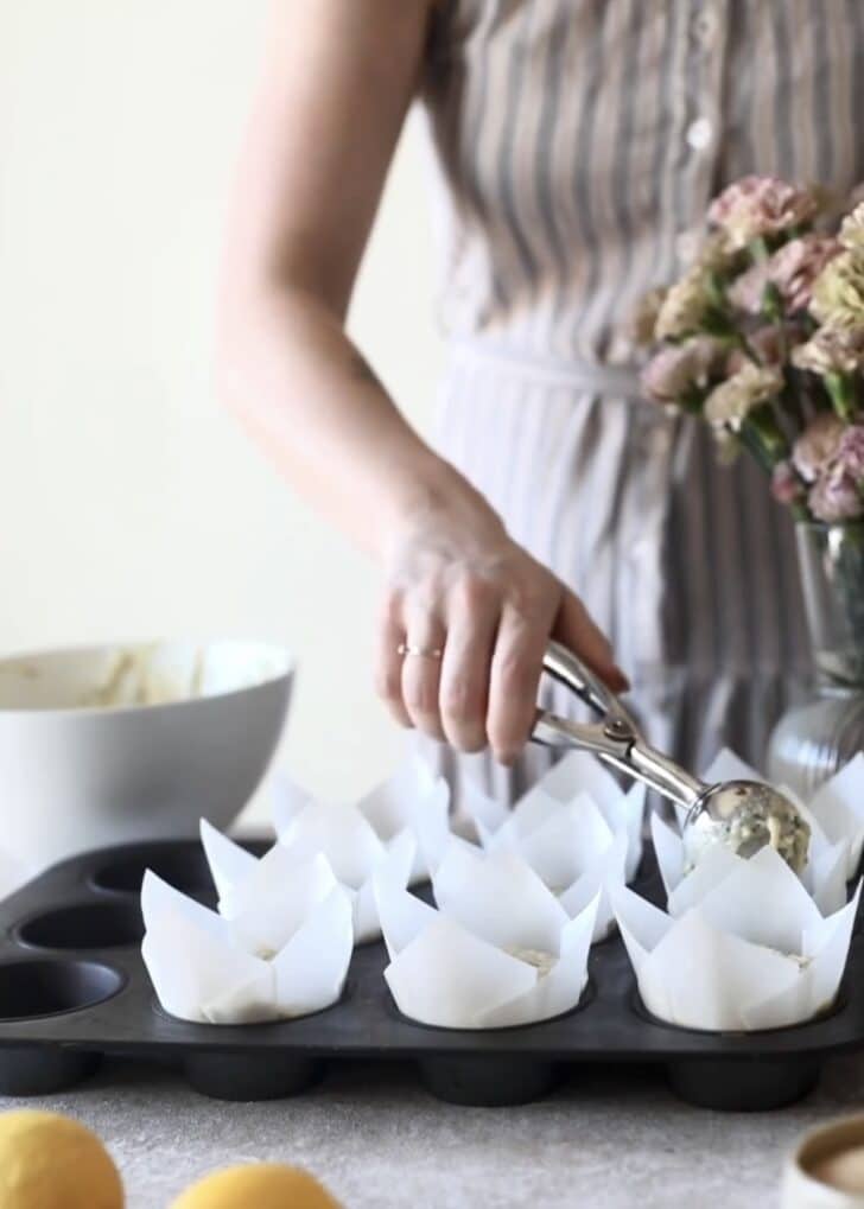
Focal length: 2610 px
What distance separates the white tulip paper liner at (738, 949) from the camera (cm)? Roughly 97.2cm.
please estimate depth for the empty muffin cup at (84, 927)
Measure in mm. It's 1152mm away.
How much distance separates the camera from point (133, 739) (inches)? Its depth is about 49.3in.
